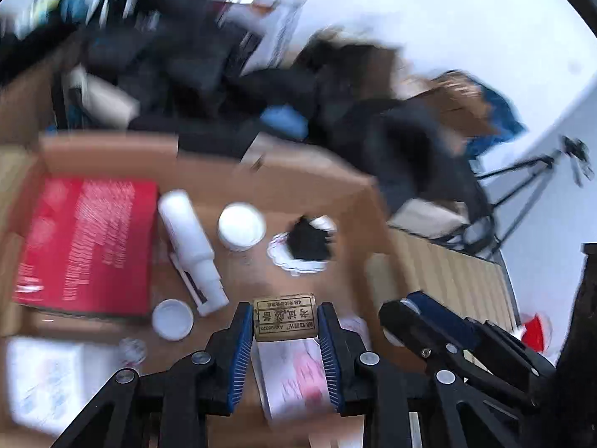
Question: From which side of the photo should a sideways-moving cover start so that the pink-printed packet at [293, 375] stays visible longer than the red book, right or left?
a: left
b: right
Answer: a

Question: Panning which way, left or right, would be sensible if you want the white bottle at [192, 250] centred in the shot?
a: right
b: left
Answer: b

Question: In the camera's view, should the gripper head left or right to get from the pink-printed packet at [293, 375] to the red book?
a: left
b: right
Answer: a

